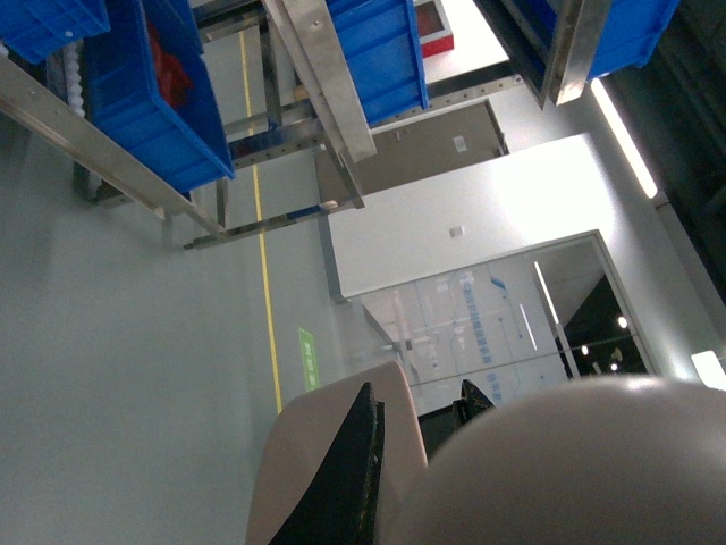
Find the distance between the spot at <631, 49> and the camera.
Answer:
About 1099 millimetres.
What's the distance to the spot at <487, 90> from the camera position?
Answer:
About 1242 millimetres.
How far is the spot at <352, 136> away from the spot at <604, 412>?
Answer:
About 1094 millimetres.
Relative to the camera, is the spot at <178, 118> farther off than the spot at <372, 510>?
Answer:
Yes.
